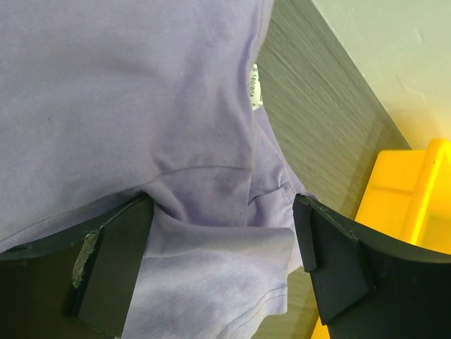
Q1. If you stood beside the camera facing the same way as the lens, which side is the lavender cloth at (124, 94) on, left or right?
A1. left

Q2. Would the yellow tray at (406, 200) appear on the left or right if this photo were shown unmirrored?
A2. right

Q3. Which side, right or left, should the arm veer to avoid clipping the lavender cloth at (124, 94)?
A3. right

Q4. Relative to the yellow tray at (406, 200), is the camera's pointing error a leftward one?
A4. yes

